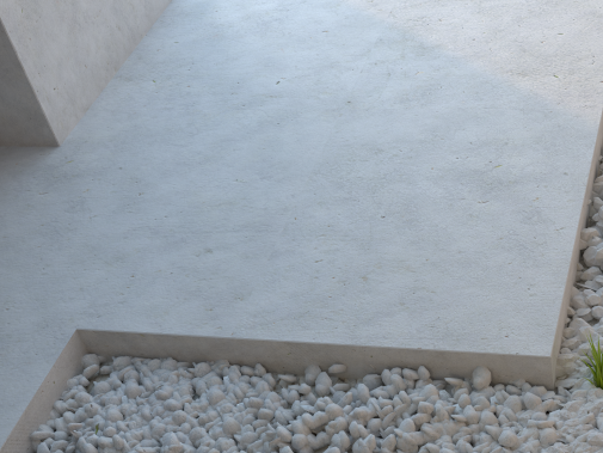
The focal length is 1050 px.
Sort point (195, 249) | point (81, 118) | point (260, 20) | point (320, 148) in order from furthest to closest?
point (260, 20), point (81, 118), point (320, 148), point (195, 249)

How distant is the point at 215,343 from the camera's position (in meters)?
2.58

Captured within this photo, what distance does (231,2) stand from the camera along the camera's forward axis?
398 cm

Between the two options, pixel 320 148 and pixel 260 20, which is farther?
pixel 260 20

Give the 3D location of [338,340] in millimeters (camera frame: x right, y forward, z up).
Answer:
(85, 2460, -262)

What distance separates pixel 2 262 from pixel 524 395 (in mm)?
1510

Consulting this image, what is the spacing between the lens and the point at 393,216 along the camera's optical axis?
2787 mm

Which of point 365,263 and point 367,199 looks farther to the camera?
point 367,199

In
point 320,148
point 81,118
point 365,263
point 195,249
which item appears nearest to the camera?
point 365,263

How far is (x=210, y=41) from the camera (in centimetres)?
378

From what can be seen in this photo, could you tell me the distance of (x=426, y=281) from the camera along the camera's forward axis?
8.38 ft

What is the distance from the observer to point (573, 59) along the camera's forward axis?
3.20 m

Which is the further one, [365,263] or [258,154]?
[258,154]

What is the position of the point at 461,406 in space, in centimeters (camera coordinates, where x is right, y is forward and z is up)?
(35, 229, -39)

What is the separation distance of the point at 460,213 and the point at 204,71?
48.5 inches

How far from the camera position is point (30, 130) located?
11.3 ft

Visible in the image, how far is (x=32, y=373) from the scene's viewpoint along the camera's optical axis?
2608 mm

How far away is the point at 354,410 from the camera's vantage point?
7.63 ft

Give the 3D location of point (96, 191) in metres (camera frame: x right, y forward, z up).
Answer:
(-0.59, 3.19, 0.09)

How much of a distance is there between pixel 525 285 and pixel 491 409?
346 millimetres

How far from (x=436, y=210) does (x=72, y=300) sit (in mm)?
969

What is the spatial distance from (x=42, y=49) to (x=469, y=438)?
1870mm

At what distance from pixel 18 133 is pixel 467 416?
1848 millimetres
